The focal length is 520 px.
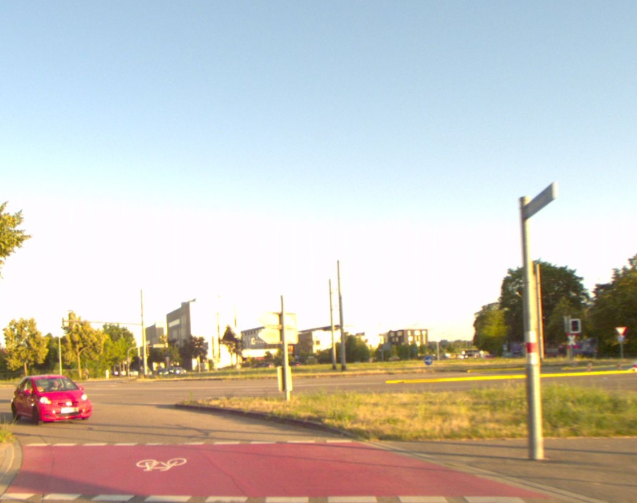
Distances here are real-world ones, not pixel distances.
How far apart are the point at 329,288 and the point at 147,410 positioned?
3432 cm

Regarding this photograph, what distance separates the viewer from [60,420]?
43.0 feet

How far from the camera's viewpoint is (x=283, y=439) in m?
10.4

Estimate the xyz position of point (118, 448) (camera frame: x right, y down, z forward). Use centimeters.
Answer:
(-415, 400, 972)

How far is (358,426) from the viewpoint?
10.9m

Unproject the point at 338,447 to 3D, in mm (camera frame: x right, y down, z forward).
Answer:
(336, 3609, 9431)

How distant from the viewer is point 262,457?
8520 mm

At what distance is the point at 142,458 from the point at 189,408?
8.28 meters

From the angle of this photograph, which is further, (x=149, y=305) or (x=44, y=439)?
(x=149, y=305)

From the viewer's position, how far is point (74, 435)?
38.1 ft

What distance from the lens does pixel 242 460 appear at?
324 inches

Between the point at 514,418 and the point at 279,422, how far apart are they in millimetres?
5016

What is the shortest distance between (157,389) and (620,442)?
2482cm

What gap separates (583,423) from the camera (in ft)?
33.6

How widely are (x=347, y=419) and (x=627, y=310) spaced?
70213mm

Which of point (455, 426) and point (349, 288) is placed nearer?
point (455, 426)

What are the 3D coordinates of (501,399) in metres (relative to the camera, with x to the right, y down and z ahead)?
(4.82, 4.08, 14.92)

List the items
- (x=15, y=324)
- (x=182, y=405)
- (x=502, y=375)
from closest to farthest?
(x=182, y=405) < (x=502, y=375) < (x=15, y=324)

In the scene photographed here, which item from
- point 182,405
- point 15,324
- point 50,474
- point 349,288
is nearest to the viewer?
point 50,474

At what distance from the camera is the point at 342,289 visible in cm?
4206

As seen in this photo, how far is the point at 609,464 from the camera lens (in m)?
7.77

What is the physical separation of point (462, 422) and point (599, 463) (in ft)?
10.7

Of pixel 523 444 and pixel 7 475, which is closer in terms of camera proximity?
pixel 7 475
